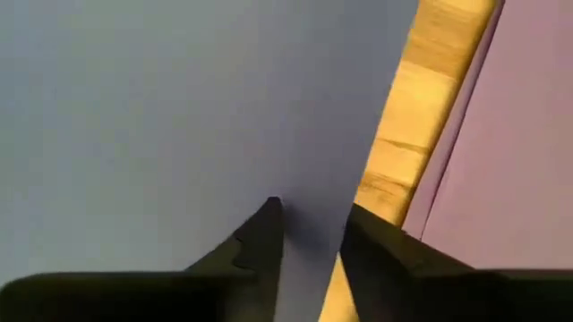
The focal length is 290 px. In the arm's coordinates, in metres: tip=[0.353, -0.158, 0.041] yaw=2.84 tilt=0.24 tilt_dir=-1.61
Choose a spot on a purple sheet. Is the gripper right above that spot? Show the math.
Purple sheet: at (501, 134)
Going straight down, the gripper lands at: (311, 186)
Error right in the image ≈ 0.097 m
Error up in the image ≈ 0.029 m
Image right, in the arm's axes = (cos(yaw), sin(yaw)) = (cos(2.84), sin(2.84)) = (-0.955, 0.297)
Image up, in the arm's axes = (-sin(yaw), cos(yaw)) = (-0.297, -0.955)
Move = error right · image right + error up · image up = 0.097 · (-0.955, 0.297) + 0.029 · (-0.297, -0.955) = (-0.101, 0.001) m
New position = tip + move = (0.353, -0.158) + (-0.101, 0.001) = (0.252, -0.157) m
Distance to move = √((-0.101)² + 0.001²) = 0.101 m
Lined up (within 0.02 m)? 0.101 ≥ 0.02, so no
